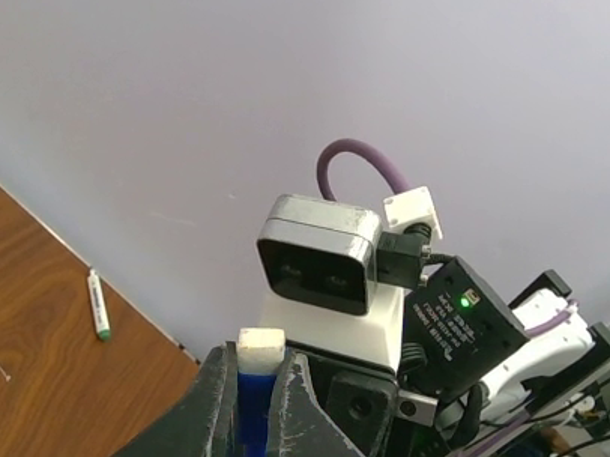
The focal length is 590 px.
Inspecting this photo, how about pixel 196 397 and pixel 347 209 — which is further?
pixel 347 209

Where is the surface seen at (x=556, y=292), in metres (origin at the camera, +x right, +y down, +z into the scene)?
(0.222, 0.057, 0.517)

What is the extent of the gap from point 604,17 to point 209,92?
433 millimetres

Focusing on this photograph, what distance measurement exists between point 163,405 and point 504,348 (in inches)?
17.13

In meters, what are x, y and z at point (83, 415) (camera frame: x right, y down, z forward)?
(-0.199, 0.168, 0.510)

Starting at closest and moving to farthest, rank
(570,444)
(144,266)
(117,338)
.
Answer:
1. (117,338)
2. (144,266)
3. (570,444)

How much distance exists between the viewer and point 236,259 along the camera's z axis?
0.742 m

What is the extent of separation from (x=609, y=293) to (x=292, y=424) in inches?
29.01

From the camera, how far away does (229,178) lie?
714 millimetres

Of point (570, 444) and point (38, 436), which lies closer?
point (38, 436)

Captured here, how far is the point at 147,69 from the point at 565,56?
464 millimetres

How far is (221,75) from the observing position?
681 mm

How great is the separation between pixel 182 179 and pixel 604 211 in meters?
0.504

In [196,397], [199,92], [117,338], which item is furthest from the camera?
[199,92]

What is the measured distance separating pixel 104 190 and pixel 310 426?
2.254 ft

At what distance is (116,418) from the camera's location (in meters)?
0.539

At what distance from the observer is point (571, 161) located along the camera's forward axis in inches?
26.78

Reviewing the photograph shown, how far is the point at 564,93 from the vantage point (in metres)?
0.659

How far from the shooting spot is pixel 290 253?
0.709 feet

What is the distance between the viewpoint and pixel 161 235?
739 mm

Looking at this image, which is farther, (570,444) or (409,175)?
(570,444)

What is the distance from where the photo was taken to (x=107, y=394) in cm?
55.5

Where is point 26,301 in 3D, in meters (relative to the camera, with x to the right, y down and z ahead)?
(-0.273, 0.071, 0.561)
